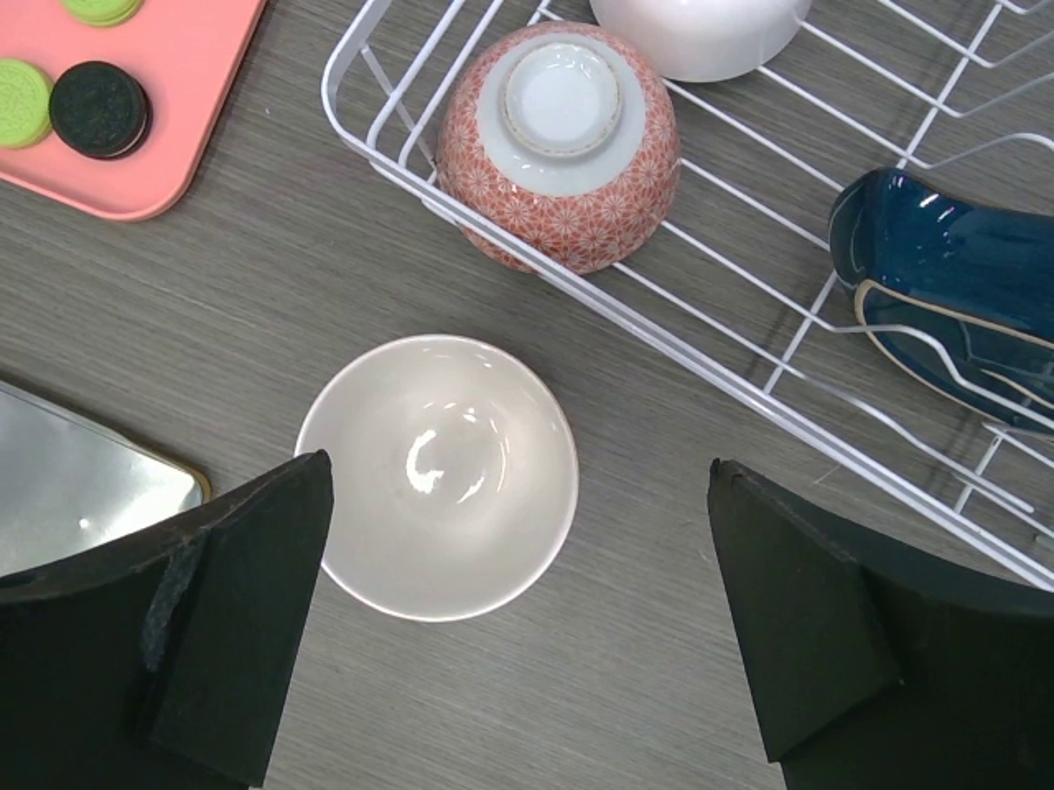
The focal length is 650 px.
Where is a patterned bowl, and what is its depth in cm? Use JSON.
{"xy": [557, 139], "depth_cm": 25.6}
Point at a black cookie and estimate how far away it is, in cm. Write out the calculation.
Position in the image: (101, 107)
Opposite edges: (56, 81), (142, 139)
Span in the image = √((142 - 56)² + (139 - 81)²) = 104 px
Physical span ≈ 5.0 cm
Depth = focal length · physical span / span in the image = 650 · 5.0 / 104 = 31.2 cm
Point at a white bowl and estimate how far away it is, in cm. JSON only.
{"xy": [448, 443], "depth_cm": 31.7}
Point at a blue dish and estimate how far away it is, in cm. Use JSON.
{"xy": [931, 262], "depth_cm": 21.5}
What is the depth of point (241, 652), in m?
0.103
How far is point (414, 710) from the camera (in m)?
0.321
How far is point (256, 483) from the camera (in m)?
0.123
